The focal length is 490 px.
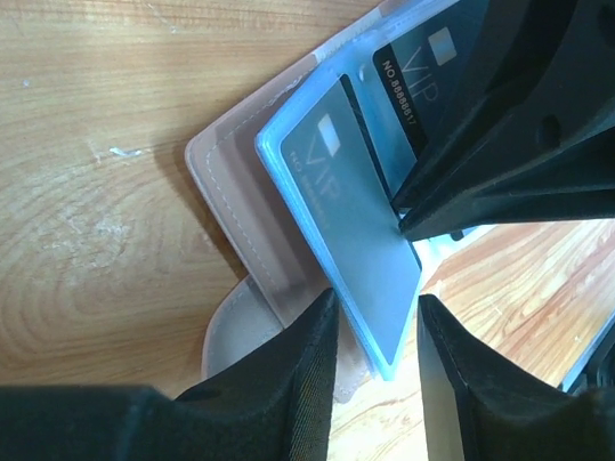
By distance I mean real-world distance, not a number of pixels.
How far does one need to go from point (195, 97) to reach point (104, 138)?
0.03 m

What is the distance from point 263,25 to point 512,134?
7.9 cm

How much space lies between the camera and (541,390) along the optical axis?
2.81 inches

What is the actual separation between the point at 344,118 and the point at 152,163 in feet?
0.20

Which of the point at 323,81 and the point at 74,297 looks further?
the point at 323,81

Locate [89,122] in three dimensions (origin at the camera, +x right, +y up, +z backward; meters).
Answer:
(-0.048, 0.024, -0.119)

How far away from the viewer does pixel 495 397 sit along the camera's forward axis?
2.72 inches

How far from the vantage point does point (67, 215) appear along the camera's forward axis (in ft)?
0.38

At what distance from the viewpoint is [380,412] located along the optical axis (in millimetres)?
191

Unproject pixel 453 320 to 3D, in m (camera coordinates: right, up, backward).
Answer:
(0.035, -0.022, -0.115)

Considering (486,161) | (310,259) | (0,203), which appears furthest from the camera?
(310,259)

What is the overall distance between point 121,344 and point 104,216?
0.03 metres

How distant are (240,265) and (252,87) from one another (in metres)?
0.05

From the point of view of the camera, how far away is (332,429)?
0.17 m

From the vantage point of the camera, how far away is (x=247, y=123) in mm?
136

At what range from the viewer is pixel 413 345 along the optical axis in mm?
205

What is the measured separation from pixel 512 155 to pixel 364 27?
0.08m

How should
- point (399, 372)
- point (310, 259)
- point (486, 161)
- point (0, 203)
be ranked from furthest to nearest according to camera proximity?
1. point (399, 372)
2. point (310, 259)
3. point (486, 161)
4. point (0, 203)

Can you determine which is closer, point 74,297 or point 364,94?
point 74,297

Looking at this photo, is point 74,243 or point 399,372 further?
point 399,372

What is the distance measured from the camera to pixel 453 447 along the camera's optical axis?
0.07m

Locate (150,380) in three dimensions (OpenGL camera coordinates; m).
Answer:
(-0.039, -0.038, -0.129)

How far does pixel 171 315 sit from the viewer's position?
133 millimetres
